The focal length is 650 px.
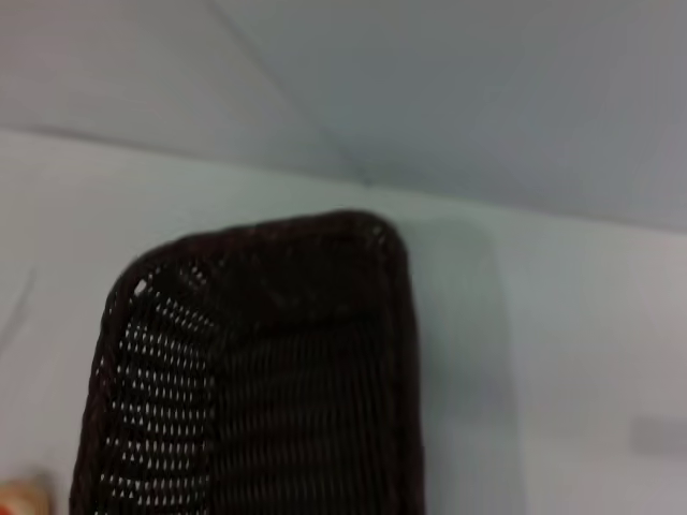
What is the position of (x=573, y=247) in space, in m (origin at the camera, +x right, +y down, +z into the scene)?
(0.135, -0.007, 0.396)

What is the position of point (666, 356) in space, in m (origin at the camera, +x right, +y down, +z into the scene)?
(0.168, 0.052, 0.351)

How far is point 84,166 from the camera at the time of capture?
0.642 m

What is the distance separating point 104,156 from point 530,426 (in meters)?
0.475

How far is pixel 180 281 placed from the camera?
1.389 feet

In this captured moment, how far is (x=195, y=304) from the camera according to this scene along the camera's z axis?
44.3 centimetres

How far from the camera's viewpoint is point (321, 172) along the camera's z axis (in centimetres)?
49.4

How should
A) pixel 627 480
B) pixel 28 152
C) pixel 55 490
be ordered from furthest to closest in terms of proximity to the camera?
pixel 28 152 → pixel 55 490 → pixel 627 480

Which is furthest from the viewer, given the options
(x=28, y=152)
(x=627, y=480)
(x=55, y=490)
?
(x=28, y=152)

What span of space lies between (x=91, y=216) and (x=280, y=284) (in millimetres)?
271

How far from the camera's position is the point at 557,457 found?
354 mm

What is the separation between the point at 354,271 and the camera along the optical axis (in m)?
0.404

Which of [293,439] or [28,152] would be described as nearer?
[293,439]

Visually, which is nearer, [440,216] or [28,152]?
[440,216]

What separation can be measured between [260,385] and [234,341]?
0.042m

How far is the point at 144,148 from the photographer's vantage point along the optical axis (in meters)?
0.613

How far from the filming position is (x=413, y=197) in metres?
0.461

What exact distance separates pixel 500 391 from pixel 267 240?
163 millimetres

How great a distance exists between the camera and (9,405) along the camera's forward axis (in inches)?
21.77

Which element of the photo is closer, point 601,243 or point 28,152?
point 601,243

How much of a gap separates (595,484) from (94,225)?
0.467 meters

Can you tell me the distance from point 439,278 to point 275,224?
115 mm

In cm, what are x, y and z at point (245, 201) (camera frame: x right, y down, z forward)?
(-8.6, -4.7, 53.0)
